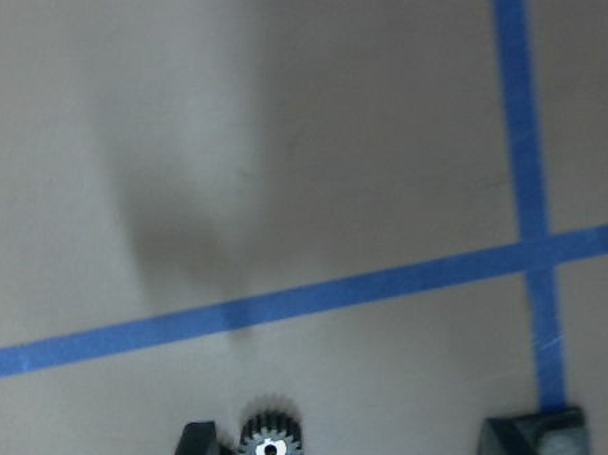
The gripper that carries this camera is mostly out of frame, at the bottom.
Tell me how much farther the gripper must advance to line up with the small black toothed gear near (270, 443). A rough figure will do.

5 centimetres.

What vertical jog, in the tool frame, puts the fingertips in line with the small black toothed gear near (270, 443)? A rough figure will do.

Down by 2 centimetres.

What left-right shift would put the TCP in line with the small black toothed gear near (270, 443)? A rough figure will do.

Left by 2 centimetres.

